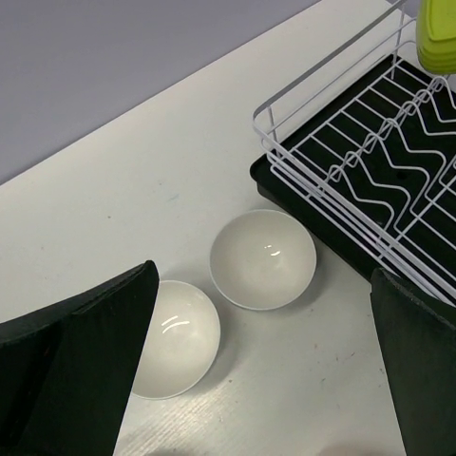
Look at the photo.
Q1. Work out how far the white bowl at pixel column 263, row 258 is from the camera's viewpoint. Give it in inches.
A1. around 17.7 in

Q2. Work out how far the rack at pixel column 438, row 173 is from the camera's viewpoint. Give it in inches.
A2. around 17.3 in

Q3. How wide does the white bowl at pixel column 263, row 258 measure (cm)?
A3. around 11.7 cm

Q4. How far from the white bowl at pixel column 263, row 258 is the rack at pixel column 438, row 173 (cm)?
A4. around 23.2 cm

